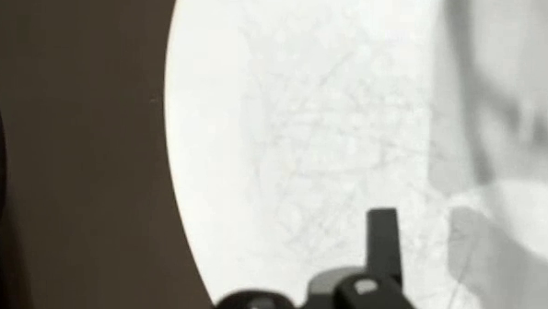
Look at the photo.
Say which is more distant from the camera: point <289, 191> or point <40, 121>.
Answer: point <40, 121>
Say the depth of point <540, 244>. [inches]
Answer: approx. 6.0 inches
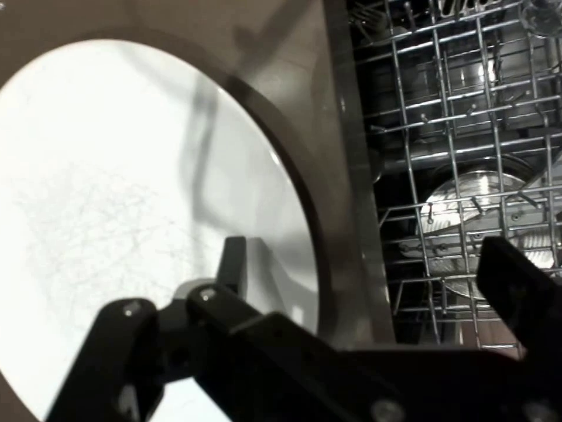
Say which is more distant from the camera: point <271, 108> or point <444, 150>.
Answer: point <444, 150>
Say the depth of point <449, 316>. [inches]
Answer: approx. 18.5 inches
